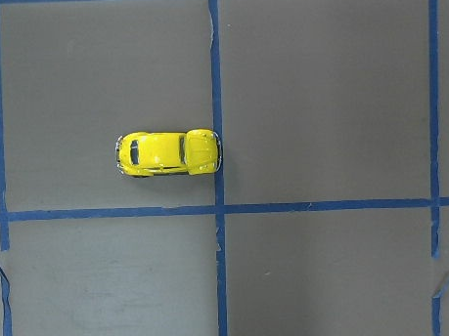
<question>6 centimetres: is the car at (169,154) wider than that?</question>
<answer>No</answer>
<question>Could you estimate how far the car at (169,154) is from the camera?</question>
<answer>46.4 centimetres</answer>
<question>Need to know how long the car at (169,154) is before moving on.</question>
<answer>11.4 centimetres</answer>
